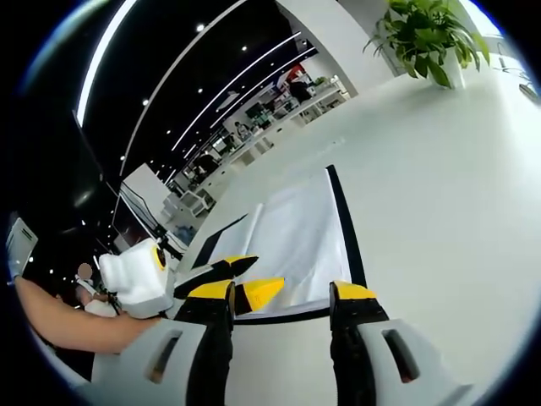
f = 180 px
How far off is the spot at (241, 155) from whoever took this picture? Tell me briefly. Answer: In camera coordinates, the spot at (241, 155) has a depth of 2.769 meters.
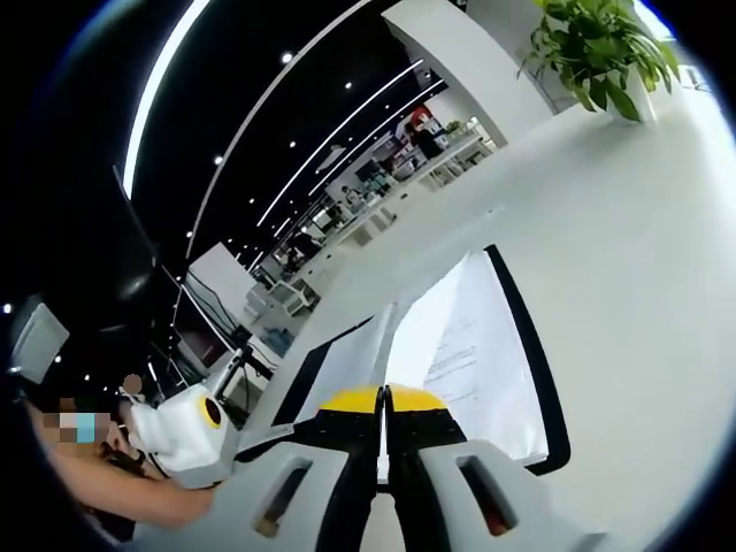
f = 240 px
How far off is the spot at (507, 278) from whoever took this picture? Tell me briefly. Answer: In camera coordinates, the spot at (507, 278) has a depth of 0.263 meters.
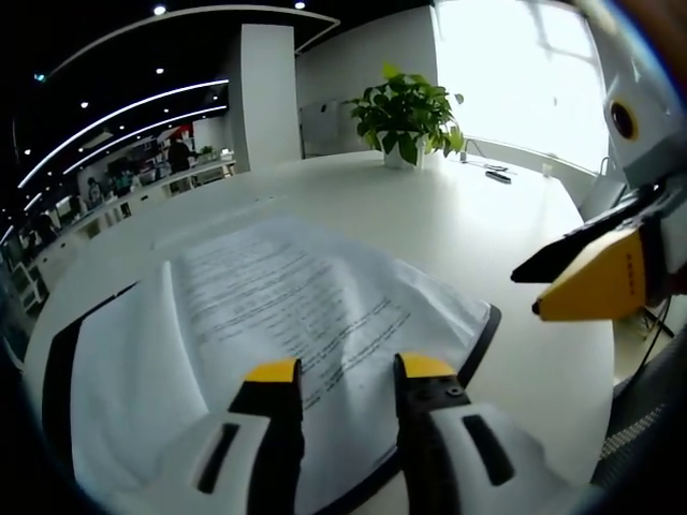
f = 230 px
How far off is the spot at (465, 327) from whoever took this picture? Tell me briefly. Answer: In camera coordinates, the spot at (465, 327) has a depth of 0.127 meters.
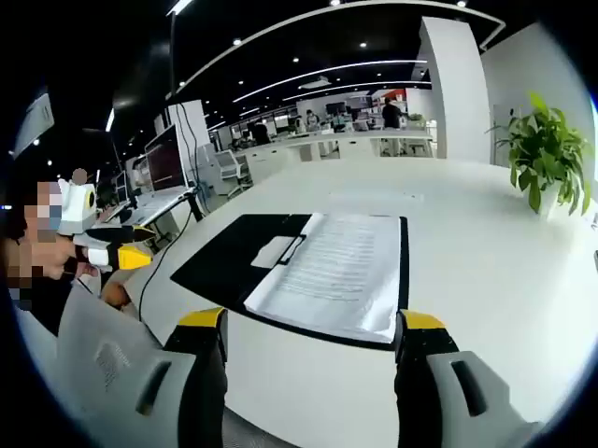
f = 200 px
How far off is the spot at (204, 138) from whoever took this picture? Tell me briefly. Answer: In camera coordinates, the spot at (204, 138) has a depth of 3.844 meters.
